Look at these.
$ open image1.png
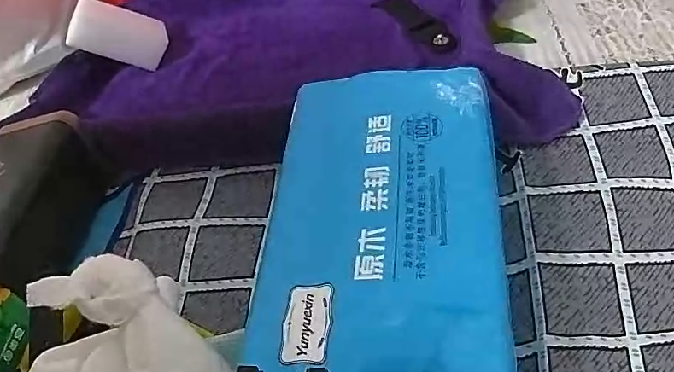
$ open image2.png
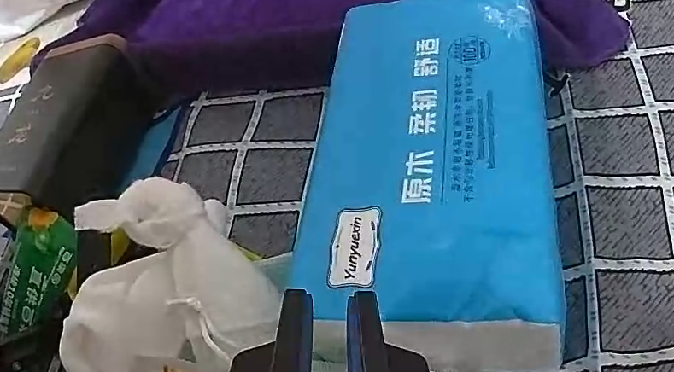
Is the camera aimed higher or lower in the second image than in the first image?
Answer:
Lower.
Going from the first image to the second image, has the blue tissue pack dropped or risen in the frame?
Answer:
Risen.
